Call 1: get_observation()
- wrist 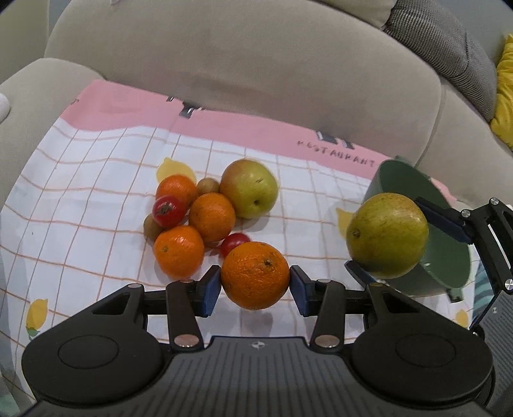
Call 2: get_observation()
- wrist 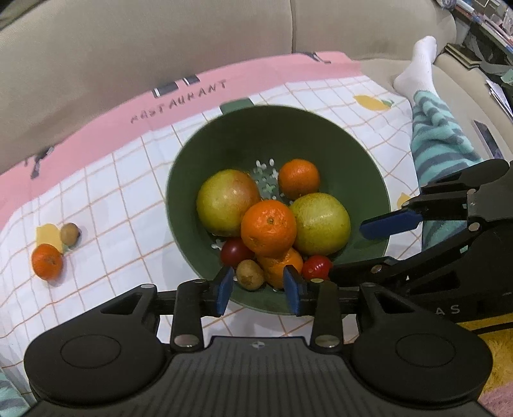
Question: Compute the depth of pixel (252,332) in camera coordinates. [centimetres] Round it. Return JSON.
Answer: {"result_cm": 21}

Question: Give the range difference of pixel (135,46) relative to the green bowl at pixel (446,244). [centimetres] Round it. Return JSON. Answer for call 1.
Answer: {"result_cm": 7}

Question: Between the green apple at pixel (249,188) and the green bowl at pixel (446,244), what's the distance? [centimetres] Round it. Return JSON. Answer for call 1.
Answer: {"result_cm": 29}

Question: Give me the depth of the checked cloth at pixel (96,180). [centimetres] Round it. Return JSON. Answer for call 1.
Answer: {"result_cm": 24}

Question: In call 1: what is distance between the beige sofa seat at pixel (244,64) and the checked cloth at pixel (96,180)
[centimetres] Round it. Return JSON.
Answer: {"result_cm": 32}

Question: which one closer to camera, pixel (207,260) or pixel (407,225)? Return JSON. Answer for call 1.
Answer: {"result": "pixel (407,225)"}

